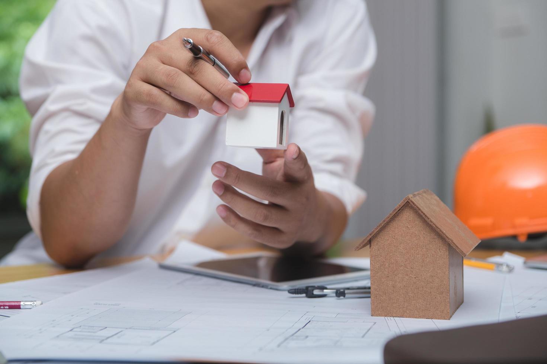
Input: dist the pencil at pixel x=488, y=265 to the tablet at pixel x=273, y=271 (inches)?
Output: 9.7 inches
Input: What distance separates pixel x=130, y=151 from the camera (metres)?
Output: 0.844 metres
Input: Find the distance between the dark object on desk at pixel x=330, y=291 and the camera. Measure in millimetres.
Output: 743 millimetres
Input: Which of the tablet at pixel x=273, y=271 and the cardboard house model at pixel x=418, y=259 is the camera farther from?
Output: the tablet
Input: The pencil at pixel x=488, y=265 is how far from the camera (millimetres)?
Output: 898 millimetres
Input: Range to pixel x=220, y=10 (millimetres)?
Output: 1101 millimetres
